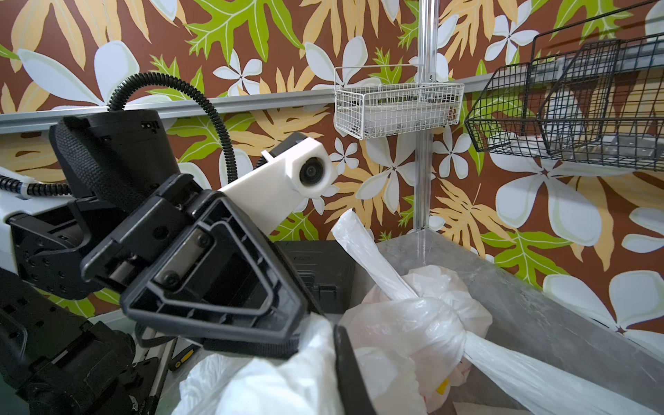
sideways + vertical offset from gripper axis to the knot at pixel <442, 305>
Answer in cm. It's 11.9 cm to the right and 11.4 cm down.
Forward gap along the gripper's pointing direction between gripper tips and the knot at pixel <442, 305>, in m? It's 0.120 m.
